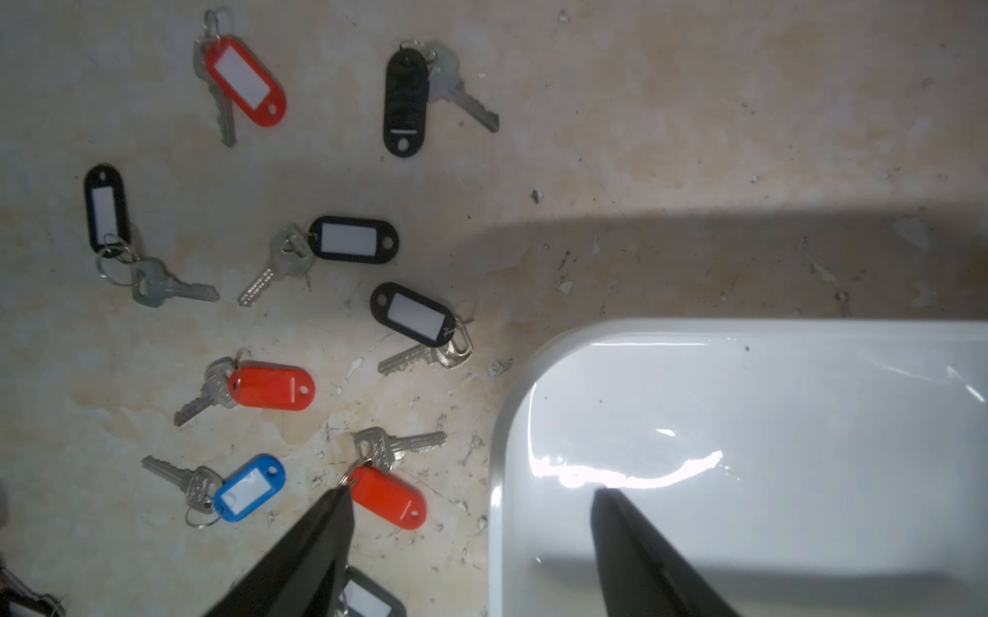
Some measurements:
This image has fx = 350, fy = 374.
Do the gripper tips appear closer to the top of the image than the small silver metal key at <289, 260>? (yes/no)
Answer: No.
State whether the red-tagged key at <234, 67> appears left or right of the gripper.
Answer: left
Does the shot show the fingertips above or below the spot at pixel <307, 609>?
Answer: Above.
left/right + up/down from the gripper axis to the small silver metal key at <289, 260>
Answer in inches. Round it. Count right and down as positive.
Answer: -4, -1
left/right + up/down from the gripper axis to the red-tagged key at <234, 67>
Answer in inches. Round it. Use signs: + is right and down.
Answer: -5, -4
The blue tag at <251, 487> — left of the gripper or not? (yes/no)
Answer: Yes.
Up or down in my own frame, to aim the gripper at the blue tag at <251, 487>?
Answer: down
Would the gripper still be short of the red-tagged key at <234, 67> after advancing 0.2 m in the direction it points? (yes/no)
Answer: No.
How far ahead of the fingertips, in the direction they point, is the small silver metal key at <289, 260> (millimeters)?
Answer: 119
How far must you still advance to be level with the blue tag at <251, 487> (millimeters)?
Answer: 73
